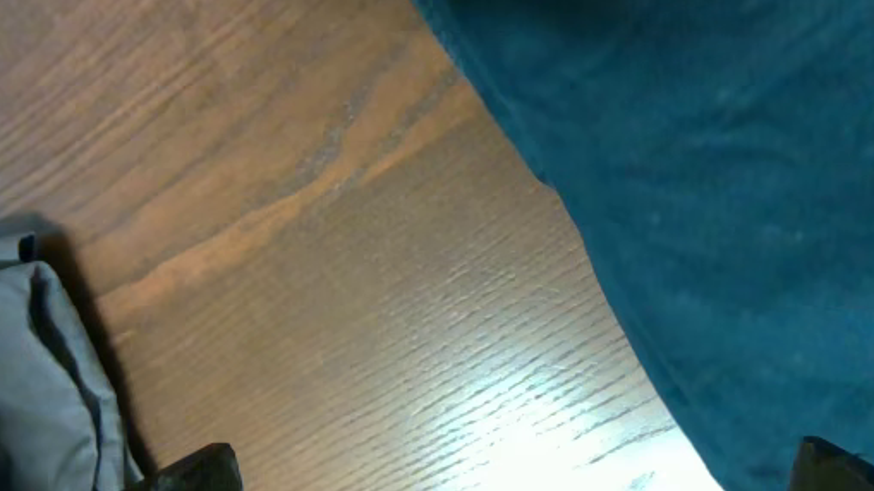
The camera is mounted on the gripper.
L/R offset to the grey fabric at 52,464 from the tips? Roughly 24.5 cm left.
Straight-line distance, gripper fingertips to the navy cloth at 787,131? I'd put it at 19.2 cm.
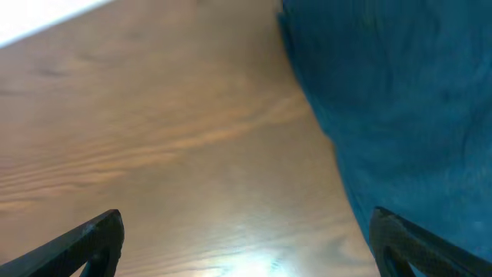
L/R offset to the navy cloth at 390,57 from the tips? Roughly 20.6 cm right.
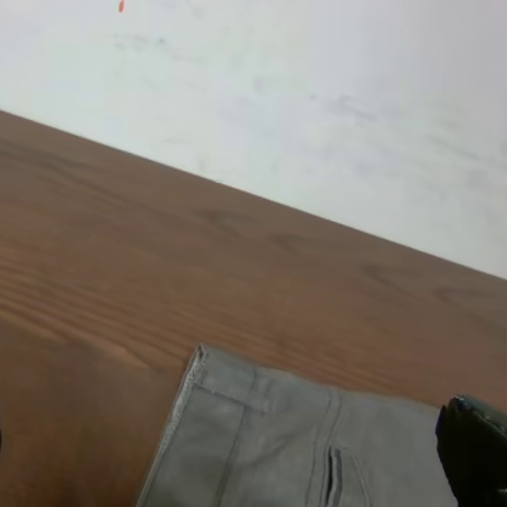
L/R offset to the grey fabric at 284,444 from the tips? Roughly 4.2 cm right.
